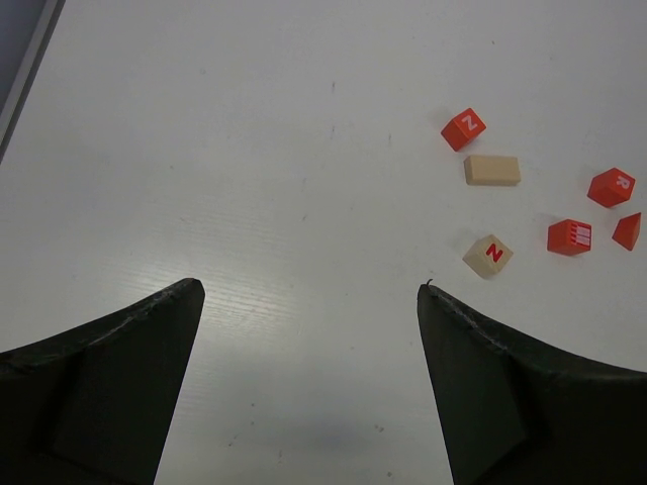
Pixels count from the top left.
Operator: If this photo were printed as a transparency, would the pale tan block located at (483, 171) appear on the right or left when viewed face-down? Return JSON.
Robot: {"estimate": "left"}
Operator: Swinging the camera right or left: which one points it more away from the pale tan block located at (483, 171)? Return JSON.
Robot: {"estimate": "left"}
